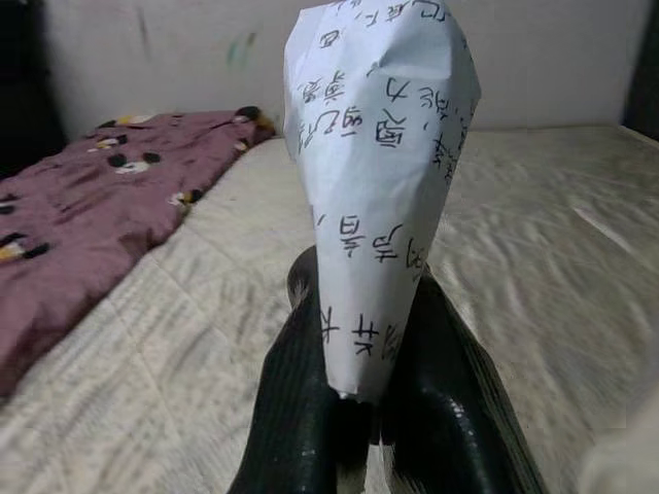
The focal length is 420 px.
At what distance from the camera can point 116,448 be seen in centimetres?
39.9

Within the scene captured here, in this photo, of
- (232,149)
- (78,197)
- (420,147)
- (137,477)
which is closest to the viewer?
(420,147)

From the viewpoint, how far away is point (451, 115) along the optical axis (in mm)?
62

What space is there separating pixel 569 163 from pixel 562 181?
0.111 m

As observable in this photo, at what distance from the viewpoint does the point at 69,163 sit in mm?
1130

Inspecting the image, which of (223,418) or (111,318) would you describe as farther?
(111,318)

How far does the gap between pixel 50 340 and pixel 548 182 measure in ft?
2.964

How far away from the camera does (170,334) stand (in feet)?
1.760

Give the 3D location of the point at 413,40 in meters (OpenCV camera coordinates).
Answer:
(0.013, -0.030, 0.062)

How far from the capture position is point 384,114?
2.35 inches

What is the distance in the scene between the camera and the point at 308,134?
6.4 centimetres

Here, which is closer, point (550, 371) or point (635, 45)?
point (550, 371)

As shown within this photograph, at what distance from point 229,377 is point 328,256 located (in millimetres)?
446

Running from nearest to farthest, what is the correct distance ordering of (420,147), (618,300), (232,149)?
(420,147), (618,300), (232,149)

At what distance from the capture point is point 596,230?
2.251 feet

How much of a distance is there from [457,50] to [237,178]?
99.6 centimetres

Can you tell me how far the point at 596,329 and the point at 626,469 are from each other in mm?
238

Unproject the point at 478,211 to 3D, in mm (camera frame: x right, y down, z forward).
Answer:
(277, -60, 774)

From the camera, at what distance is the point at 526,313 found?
52.2 centimetres

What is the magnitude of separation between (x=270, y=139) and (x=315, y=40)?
4.201ft

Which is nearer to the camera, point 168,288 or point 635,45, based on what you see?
point 168,288

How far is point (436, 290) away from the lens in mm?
75

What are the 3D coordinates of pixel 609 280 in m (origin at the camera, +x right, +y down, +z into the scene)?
(0.382, 0.050, 0.570)
